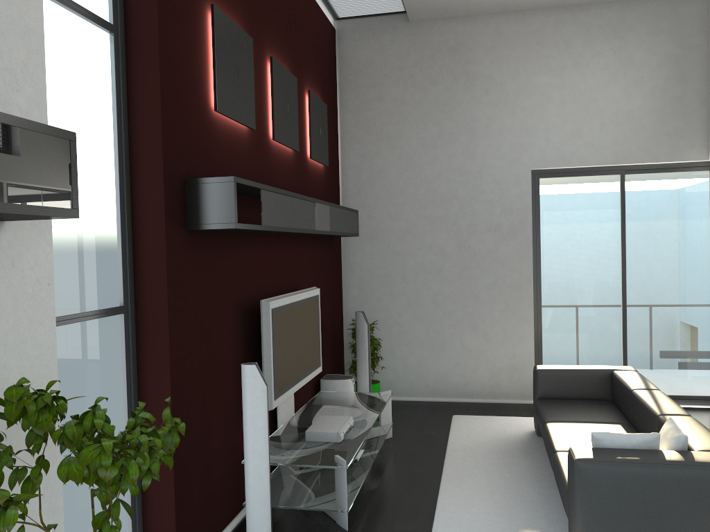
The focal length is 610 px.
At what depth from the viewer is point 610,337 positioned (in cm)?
701

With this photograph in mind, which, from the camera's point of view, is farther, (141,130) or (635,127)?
(635,127)

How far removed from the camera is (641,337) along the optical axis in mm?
6967

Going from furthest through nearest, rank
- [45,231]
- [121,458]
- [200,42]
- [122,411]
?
1. [200,42]
2. [122,411]
3. [45,231]
4. [121,458]

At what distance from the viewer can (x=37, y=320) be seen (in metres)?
2.38

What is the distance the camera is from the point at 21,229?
231 cm

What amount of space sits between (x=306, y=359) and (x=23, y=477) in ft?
12.0

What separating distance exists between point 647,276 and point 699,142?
1.55 meters

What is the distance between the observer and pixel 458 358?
23.8 feet

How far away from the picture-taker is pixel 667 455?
11.0 ft

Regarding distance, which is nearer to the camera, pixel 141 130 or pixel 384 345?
pixel 141 130

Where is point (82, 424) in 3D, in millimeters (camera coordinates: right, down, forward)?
(-764, 444, 1722)

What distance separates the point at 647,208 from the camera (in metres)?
6.91

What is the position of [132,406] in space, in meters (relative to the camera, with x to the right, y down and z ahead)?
(-1.22, 0.77, 3.37)

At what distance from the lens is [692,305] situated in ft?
22.5

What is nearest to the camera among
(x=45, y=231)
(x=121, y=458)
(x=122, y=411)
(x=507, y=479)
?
(x=121, y=458)

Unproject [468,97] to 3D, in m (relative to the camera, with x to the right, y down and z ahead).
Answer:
(1.32, -1.96, 7.14)

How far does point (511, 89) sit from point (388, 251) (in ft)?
7.69

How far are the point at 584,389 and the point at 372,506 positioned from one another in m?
2.48

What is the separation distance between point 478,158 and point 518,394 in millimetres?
2778

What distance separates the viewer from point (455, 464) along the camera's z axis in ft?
17.0

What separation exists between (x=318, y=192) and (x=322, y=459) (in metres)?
3.16

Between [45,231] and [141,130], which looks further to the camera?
[141,130]
